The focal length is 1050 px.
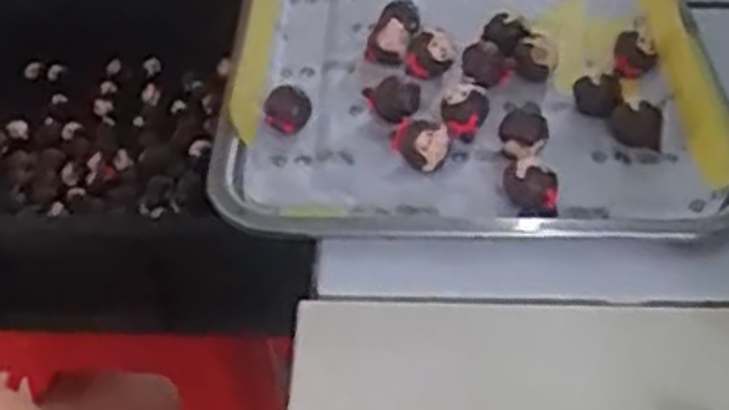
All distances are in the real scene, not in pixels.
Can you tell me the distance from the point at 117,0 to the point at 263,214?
0.71 meters

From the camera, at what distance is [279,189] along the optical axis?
0.53m

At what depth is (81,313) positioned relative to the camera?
84.7 centimetres

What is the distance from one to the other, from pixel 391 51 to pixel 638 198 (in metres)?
0.17

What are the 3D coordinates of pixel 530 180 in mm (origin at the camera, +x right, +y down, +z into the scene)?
(79, -12, 508)

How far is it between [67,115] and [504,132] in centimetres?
62.8

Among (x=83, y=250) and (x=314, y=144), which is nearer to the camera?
(x=314, y=144)

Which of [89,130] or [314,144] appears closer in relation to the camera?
[314,144]

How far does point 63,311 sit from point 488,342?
492mm

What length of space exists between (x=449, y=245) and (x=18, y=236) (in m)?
0.44

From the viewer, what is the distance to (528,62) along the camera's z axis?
1.935 ft

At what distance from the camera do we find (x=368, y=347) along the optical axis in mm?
460

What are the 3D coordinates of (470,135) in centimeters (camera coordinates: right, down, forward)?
(5.5, -3.6, 54.3)

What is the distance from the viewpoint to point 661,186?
0.52 metres

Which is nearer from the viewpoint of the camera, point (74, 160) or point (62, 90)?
point (74, 160)

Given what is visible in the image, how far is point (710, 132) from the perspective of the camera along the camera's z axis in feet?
2.09

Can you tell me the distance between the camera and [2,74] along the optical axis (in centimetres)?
110.3

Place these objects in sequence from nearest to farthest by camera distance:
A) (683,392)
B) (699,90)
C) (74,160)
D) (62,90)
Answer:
(683,392)
(699,90)
(74,160)
(62,90)

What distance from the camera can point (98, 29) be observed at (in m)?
1.12

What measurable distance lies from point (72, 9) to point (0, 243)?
15.71 inches

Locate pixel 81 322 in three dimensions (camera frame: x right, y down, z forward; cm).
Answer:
(-23.2, 9.7, 85.4)

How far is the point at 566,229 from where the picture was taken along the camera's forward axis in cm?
48.5

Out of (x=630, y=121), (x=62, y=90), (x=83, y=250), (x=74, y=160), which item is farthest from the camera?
(x=62, y=90)
